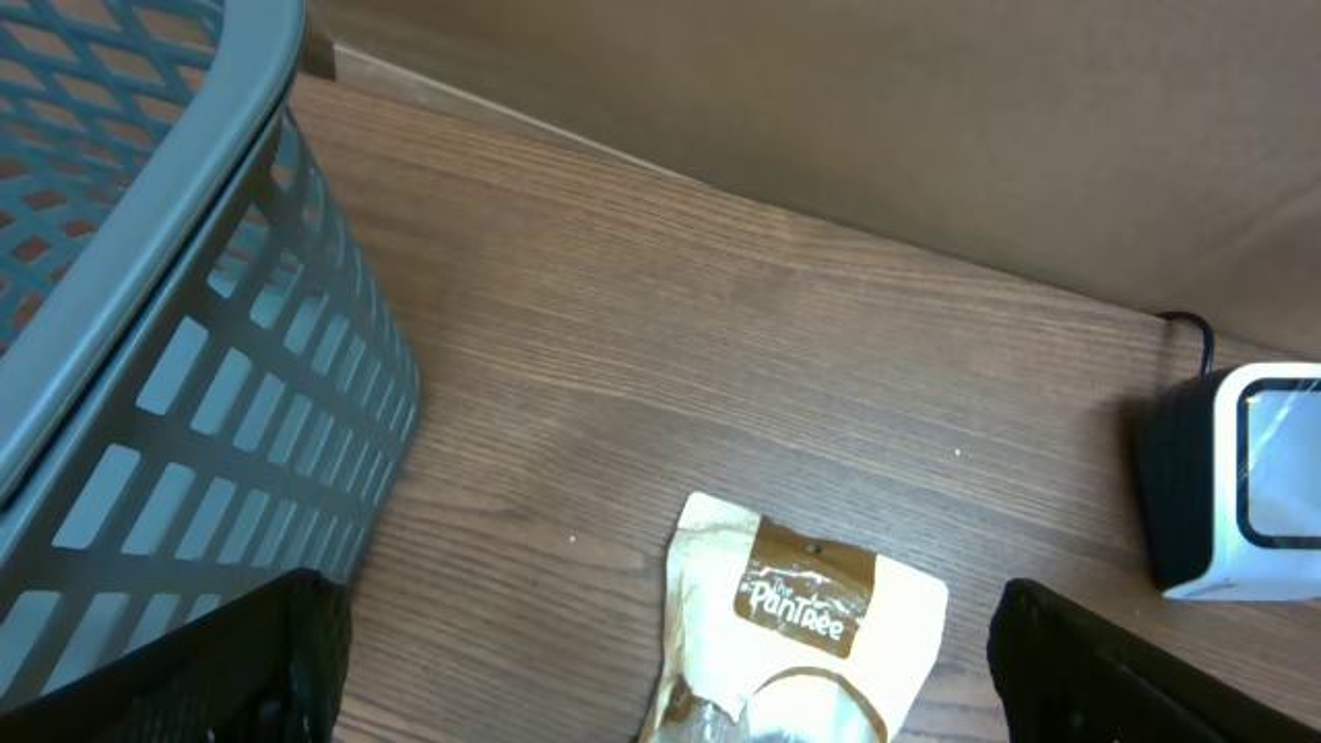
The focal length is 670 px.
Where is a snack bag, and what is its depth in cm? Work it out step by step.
Position in the image: (806, 620)
Edges: (665, 617), (935, 655)
Size in the image = √((935 - 665)² + (655 - 617)²) = 273 px
Actual size ≈ 14.8 cm
Distance from the camera = focal length × actual size / size in the image = 670 × 14.8 / 273 = 36.3 cm
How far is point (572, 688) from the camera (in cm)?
36.2
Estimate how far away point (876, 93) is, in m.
0.38
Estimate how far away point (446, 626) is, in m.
0.37
